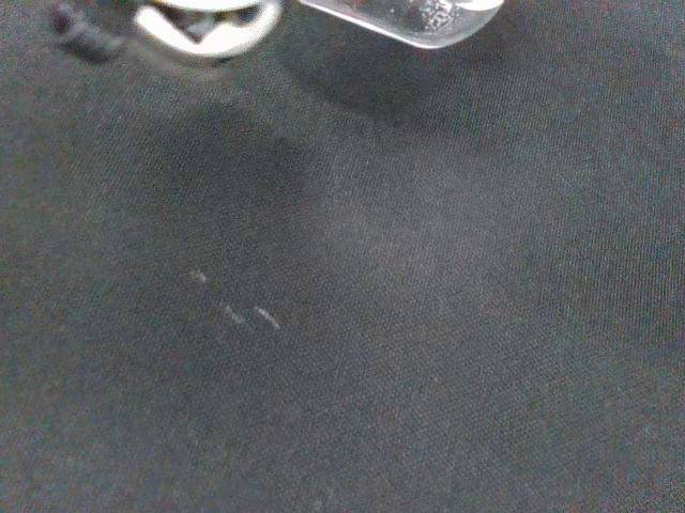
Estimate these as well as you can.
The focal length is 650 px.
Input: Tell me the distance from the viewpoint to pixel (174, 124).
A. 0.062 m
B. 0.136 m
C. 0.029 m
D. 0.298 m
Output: B
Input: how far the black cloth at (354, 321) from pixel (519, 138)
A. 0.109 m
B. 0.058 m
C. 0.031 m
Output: B
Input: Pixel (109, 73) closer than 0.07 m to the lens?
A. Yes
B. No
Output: B
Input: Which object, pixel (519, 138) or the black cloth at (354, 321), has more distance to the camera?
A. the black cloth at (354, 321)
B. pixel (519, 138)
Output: B
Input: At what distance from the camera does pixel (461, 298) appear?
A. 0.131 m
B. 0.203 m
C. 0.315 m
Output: A
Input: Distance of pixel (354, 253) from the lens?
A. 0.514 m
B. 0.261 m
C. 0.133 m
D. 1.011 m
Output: C
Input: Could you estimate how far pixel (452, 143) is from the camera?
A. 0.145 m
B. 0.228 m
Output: A
